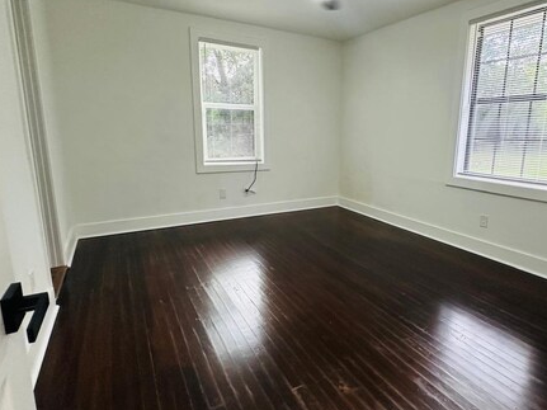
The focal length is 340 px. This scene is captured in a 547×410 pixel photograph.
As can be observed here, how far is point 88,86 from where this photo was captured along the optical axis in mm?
3750

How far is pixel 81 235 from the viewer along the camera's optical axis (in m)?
4.01

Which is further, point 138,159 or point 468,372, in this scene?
point 138,159

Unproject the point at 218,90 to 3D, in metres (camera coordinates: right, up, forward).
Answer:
(-0.66, 1.47, 4.38)

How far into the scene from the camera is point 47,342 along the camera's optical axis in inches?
86.1

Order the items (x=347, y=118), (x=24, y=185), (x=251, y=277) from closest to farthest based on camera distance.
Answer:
(x=24, y=185) → (x=251, y=277) → (x=347, y=118)

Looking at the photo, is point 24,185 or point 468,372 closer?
point 468,372

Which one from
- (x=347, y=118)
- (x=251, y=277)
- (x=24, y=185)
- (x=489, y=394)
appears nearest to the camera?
(x=489, y=394)

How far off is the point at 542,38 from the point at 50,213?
4.33m

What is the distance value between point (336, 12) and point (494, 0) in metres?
1.57

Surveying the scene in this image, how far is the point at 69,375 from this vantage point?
6.26 ft

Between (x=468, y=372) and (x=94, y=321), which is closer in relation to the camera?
(x=468, y=372)

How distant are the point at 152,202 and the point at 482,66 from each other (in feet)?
12.9

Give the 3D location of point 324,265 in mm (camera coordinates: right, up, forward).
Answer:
(487, -555, 3082)

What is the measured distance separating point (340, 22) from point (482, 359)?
3.81 metres

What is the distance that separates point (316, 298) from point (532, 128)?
2379 millimetres

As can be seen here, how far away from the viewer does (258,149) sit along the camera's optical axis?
4.72 meters

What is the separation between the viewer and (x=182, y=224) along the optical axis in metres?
4.45

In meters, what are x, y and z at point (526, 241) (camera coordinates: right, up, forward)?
(2.28, -0.33, 2.77)

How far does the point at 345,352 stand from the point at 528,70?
2.81 meters

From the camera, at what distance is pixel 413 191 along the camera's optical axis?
3.93 metres

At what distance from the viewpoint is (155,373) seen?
6.13 ft

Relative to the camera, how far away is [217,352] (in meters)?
2.00
